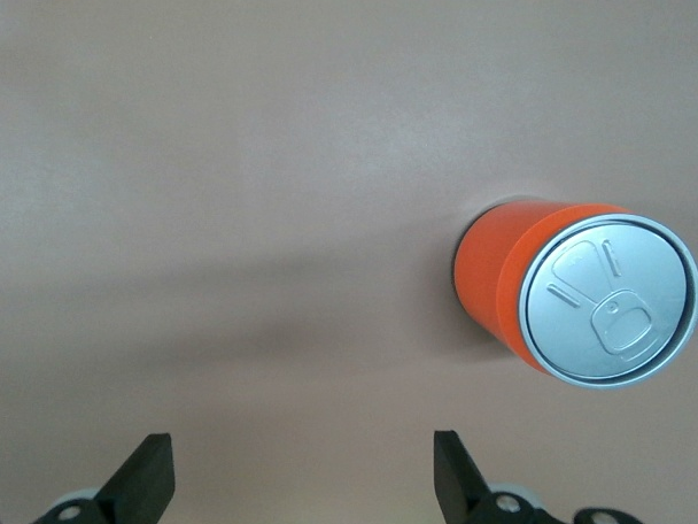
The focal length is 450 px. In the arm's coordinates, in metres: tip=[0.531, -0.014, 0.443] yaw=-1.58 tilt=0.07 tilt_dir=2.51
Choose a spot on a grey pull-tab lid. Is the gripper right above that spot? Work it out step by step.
Grey pull-tab lid: at (607, 300)
Going straight down, the gripper lands at: (334, 264)
Gap right in the picture ≈ 0.254 m
Gap up in the picture ≈ -0.006 m
Picture right, in the arm's axes = (cos(yaw), sin(yaw)) = (cos(-1.58), sin(-1.58)) = (-0.009, -1.000)
Picture up, in the arm's axes = (-sin(yaw), cos(yaw)) = (1.000, -0.009)
Move = gap right · picture right + gap up · picture up = 0.254 · (-0.009, -1.000) + (-0.006) · (1.000, -0.009) = (-0.008, -0.254) m
Goal = tip + move = (0.531, -0.014) + (-0.008, -0.254) = (0.523, -0.268) m
Distance to move = √((-0.008)² + (-0.254)²) = 0.254 m
Lined up (within 0.02 m)? 0.254 ≥ 0.02, so no
